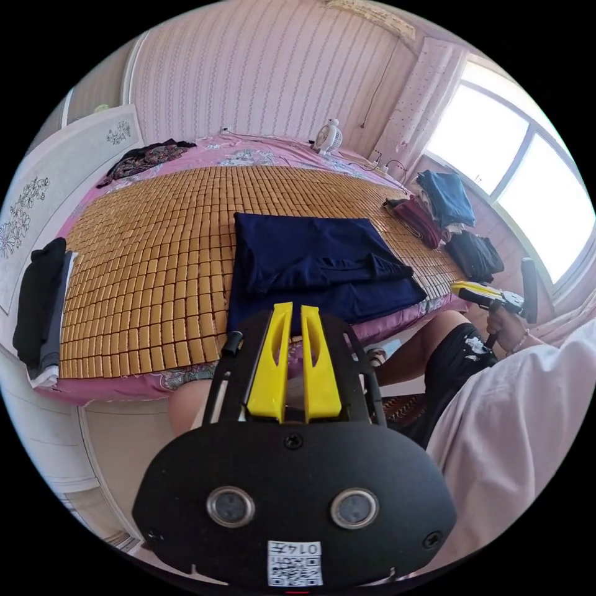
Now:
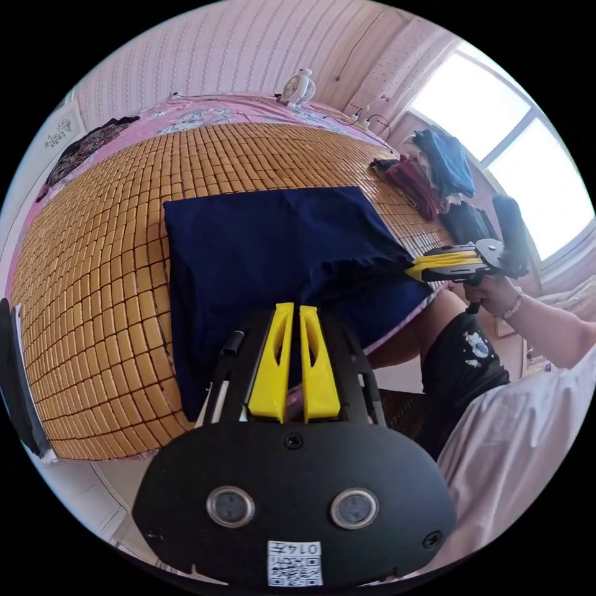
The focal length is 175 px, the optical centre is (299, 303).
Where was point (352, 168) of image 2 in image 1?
[367, 207]
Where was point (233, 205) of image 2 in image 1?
[278, 223]
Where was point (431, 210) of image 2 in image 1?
[432, 238]
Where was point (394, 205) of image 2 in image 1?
[399, 235]
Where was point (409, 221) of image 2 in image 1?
[412, 247]
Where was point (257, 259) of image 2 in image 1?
[293, 254]
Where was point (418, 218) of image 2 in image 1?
[422, 246]
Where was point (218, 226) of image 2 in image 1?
[270, 232]
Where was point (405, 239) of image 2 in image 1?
[405, 259]
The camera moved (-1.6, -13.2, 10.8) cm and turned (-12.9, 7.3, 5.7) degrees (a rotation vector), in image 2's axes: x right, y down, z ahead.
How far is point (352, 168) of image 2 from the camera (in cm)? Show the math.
In image 1: (367, 207)
Lens distortion: too large to triangulate
Depth ≈ 50.2 cm
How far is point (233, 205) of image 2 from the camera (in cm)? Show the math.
In image 1: (278, 223)
Lens distortion: too large to triangulate
Depth ≈ 27.2 cm
